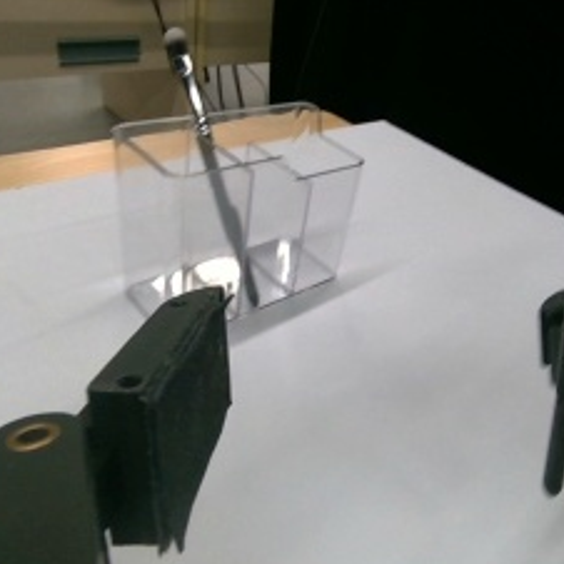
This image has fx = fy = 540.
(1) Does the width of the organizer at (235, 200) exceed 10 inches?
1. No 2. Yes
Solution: 1.
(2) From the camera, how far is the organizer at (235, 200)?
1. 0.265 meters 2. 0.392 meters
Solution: 1.
